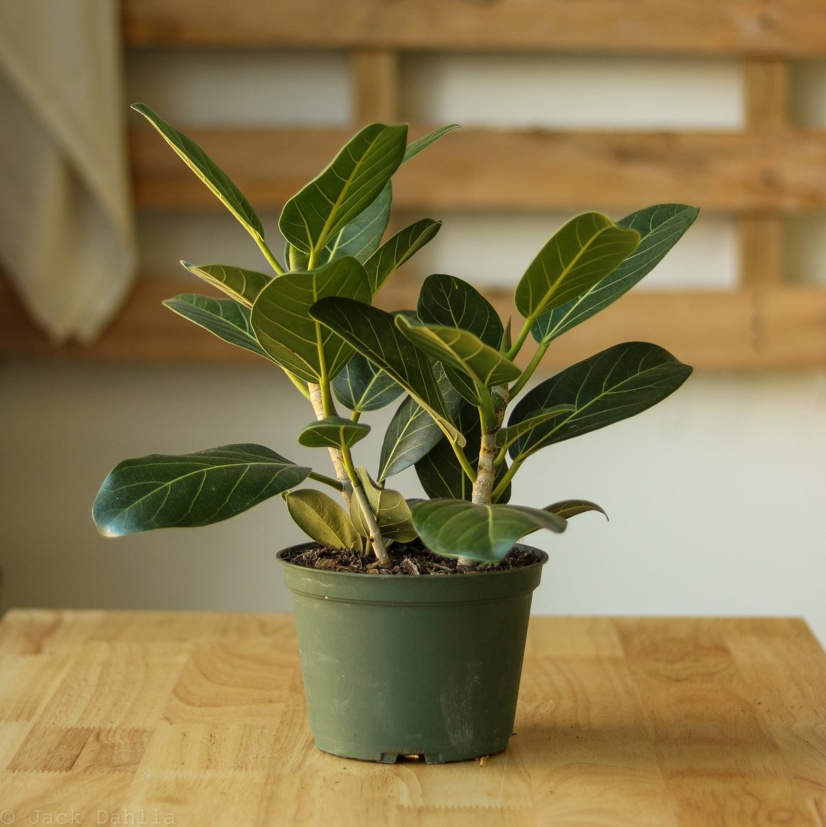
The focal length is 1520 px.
**For a 20 centimeters opening, is the potted plant @ 450,422 narrow enough?**
no

**Give me the longest visible dimension of the dark green leaf @ 190,487. In centimeters, please.**
11.8

